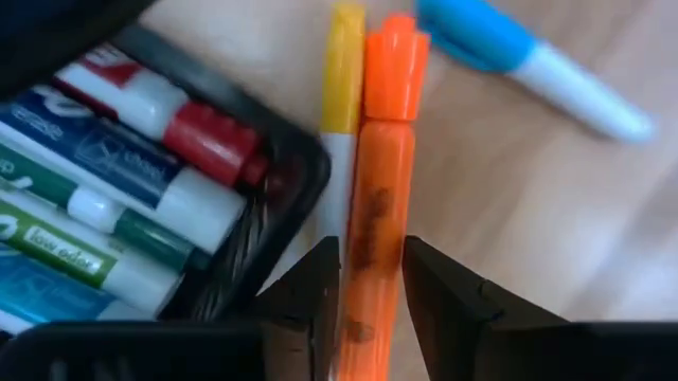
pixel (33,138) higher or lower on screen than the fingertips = higher
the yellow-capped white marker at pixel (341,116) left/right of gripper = left
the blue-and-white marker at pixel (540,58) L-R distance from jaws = right by 5 cm
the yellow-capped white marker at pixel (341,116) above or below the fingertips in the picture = above
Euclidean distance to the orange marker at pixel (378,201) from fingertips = 2 cm
